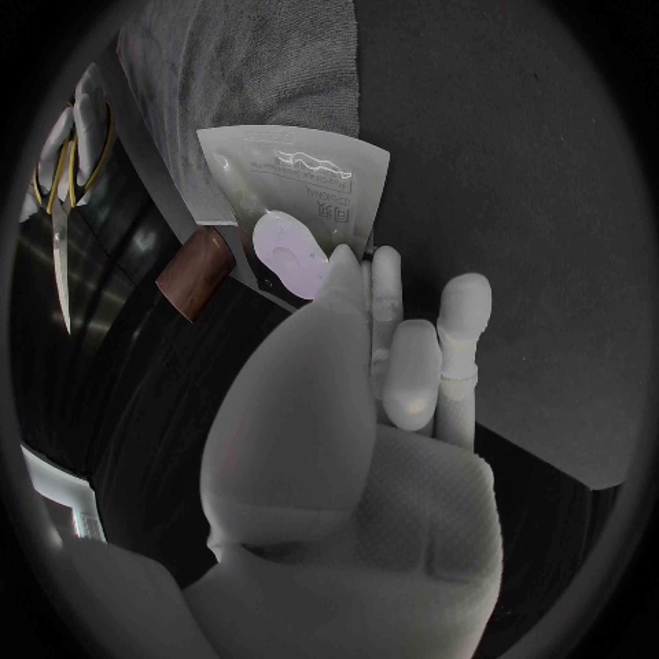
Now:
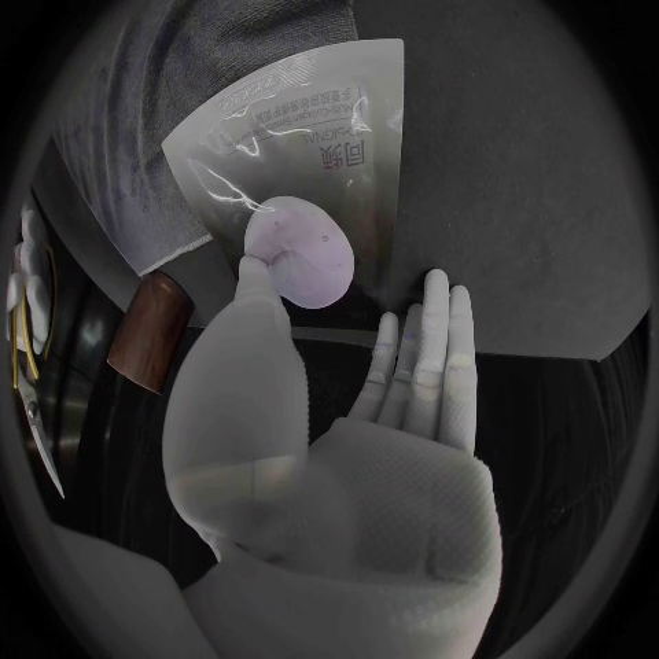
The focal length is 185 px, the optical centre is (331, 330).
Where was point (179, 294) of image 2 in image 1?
[225, 251]
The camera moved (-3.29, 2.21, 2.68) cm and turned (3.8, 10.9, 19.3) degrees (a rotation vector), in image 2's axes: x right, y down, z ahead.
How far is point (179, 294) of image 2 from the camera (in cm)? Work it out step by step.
Same point in image 1: (225, 251)
Lens distortion: too large to triangulate
Depth by eye ≈ 19.3 cm
